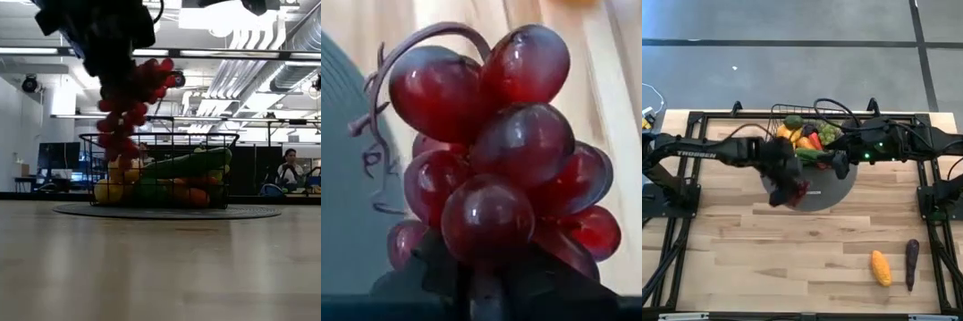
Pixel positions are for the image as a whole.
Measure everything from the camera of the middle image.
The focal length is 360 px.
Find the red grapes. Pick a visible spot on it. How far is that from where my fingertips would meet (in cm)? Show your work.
Where the fingertips would meet: at (475, 225), depth ≈ 11.0 cm
Red grapes: at (497, 159), depth ≈ 8.7 cm
Forward = object depth − fingertip depth = 8.7 − 11.0 = -2.3 cm
Right of the fingertips ≈ 0.3 cm
Down from the fingertips ≈ -2.0 cm
Total distance = √(forward² + right² + down²) = √((-2.3)² + 0.3² + (-2.0)²) = 3.1 cm
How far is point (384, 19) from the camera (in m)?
0.290
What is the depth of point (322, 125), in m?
0.247
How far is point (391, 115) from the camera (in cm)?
26.6
